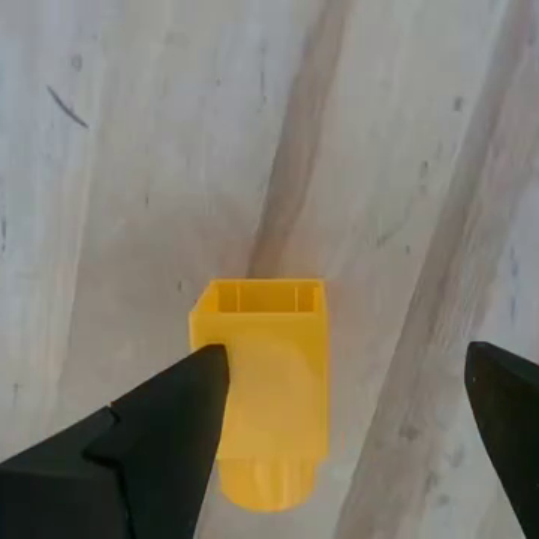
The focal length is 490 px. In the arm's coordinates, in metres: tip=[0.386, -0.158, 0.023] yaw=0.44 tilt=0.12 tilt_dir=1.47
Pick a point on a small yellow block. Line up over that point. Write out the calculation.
Small yellow block: at (255, 315)
Spot straight below the gripper: (342, 358)
Offset right in the picture ≈ -0.019 m
Offset up in the picture ≈ 0.010 m
Picture right, in the arm's axes = (cos(yaw), sin(yaw)) = (cos(0.44), sin(0.44)) = (0.905, 0.426)
Picture up, in the arm's axes = (-sin(yaw), cos(yaw)) = (-0.426, 0.905)
Move = offset right × picture right + offset up × picture up = -0.019 × (0.905, 0.426) + 0.010 × (-0.426, 0.905) = (-0.021, 0.001) m
Target = tip + move = (0.386, -0.158) + (-0.021, 0.001) = (0.365, -0.157) m
Length of the move = √((-0.021)² + 0.001²) = 0.021 m
Lined up to begin with (within 0.02 m)? 0.021 ≥ 0.02, so no
